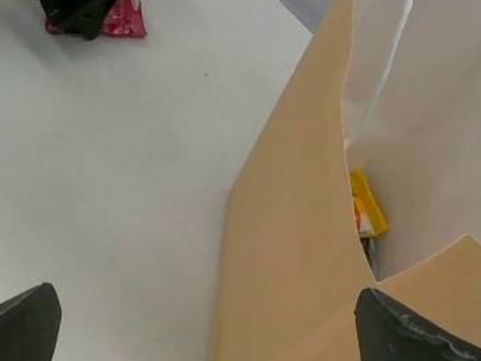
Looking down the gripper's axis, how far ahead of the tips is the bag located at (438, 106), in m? Still 0.245 m.
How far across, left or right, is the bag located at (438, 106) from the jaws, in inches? Something like 6.2 in to the right.
